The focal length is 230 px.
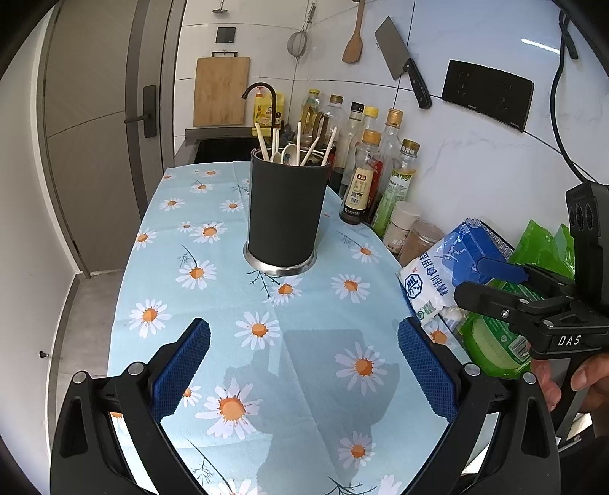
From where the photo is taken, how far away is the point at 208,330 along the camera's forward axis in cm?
10.6

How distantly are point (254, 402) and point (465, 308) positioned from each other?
0.209 metres

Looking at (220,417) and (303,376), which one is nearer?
(220,417)

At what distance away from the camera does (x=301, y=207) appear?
0.967 ft

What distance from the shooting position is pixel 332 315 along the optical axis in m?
0.308

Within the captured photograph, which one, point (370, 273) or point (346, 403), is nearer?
point (346, 403)

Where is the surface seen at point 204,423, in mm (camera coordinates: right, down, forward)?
(-100, 166, 172)

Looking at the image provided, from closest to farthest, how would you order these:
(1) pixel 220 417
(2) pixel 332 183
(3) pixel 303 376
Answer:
(1) pixel 220 417, (3) pixel 303 376, (2) pixel 332 183

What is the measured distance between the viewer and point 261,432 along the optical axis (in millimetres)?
178

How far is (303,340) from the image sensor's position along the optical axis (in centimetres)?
27.1

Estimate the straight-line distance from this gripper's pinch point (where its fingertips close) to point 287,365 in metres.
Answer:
0.144

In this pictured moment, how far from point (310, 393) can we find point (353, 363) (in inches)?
2.56

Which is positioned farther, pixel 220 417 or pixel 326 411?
pixel 326 411

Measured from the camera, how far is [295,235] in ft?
1.058

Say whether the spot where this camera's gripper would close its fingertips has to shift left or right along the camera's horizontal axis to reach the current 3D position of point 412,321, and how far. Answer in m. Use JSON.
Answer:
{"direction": "right", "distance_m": 0.052}

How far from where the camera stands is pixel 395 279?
381 millimetres

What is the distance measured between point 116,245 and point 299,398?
5.250 ft

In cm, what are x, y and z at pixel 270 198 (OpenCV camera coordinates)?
(-4.4, -7.0, 28.3)

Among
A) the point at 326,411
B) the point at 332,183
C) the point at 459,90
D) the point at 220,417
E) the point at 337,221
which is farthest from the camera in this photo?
the point at 332,183

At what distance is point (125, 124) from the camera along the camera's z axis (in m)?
0.791

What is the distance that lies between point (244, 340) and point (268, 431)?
11.1cm

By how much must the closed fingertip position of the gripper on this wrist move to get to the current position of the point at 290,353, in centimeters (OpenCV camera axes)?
(-1.8, 7.9, 12.5)

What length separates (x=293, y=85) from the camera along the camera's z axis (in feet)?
3.216

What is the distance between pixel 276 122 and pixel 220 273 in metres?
0.950

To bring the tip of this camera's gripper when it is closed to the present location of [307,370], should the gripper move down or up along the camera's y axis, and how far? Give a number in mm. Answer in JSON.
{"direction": "down", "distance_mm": 94}

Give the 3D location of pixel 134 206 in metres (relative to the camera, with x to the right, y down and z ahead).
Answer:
(-1.013, -0.286, 1.099)
